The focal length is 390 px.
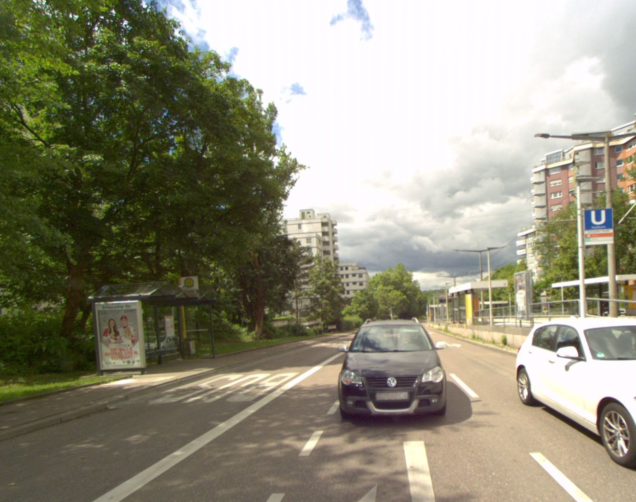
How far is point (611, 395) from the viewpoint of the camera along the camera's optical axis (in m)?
3.23

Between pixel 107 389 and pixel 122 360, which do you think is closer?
pixel 107 389

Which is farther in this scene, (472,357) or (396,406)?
(472,357)

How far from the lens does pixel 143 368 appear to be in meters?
12.2

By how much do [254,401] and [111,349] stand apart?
623cm

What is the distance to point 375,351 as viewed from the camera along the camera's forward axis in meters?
7.03

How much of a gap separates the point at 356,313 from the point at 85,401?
215 feet

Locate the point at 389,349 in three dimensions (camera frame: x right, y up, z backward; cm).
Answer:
(155, -210, -797)

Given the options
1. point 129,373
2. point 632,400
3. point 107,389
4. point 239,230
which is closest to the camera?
point 632,400

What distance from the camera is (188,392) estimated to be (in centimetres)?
997

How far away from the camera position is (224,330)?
30.0 meters

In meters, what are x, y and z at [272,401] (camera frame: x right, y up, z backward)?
(-0.92, -3.17, -8.01)

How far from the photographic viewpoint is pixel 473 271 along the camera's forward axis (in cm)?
4560

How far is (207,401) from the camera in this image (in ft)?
28.4

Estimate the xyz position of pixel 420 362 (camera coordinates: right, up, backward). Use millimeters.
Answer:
(1613, -1727, -5691)

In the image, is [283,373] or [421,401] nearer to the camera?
[421,401]

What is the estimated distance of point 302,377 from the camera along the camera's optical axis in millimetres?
11161

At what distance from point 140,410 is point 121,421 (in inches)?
35.3

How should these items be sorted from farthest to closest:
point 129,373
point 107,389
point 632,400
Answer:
point 129,373
point 107,389
point 632,400

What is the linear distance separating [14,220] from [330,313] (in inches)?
1667

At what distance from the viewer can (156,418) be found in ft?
24.1

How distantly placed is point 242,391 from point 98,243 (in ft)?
29.0

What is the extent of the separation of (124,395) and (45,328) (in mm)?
11930
